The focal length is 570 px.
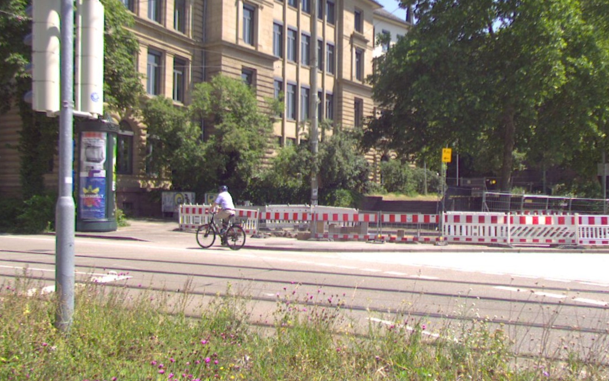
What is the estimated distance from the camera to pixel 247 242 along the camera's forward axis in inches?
780

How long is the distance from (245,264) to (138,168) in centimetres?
2242

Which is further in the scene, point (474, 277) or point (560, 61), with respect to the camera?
point (560, 61)

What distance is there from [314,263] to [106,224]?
1291 centimetres

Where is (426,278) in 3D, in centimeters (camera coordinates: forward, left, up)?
(1054, -227, -159)

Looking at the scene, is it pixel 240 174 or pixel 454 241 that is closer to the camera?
pixel 454 241

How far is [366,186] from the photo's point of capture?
158 feet

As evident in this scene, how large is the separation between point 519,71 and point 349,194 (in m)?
10.2

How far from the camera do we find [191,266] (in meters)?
12.2

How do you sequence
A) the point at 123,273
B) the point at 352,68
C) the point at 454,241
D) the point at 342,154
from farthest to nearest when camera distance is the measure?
the point at 352,68, the point at 342,154, the point at 454,241, the point at 123,273

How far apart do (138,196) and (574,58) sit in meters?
25.0

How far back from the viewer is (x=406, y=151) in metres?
38.8

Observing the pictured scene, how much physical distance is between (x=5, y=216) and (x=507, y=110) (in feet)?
91.6

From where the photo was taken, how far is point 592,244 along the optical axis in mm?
17871

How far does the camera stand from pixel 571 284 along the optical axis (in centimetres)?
983

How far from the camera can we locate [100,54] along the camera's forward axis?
5.45m

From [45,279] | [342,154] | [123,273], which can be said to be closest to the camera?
[45,279]

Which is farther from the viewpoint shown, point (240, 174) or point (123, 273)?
point (240, 174)

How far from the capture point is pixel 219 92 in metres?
32.4

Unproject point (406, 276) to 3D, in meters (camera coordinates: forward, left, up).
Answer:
(10.89, -1.96, -1.60)

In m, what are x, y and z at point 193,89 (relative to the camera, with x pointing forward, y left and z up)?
(37.87, 7.39, 6.56)

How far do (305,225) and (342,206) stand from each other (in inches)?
138

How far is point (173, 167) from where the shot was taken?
31.6m
